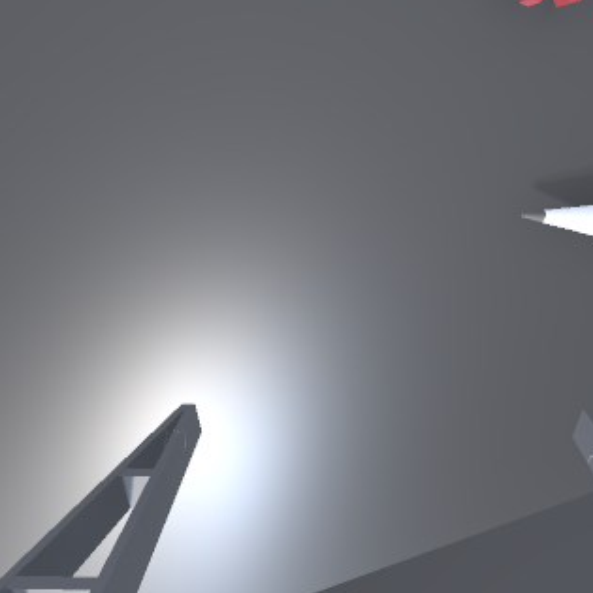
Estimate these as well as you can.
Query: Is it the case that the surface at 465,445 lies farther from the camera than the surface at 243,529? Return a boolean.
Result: false
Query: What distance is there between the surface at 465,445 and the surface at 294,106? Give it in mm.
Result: 234 millimetres
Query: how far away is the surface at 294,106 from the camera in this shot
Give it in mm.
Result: 179 millimetres
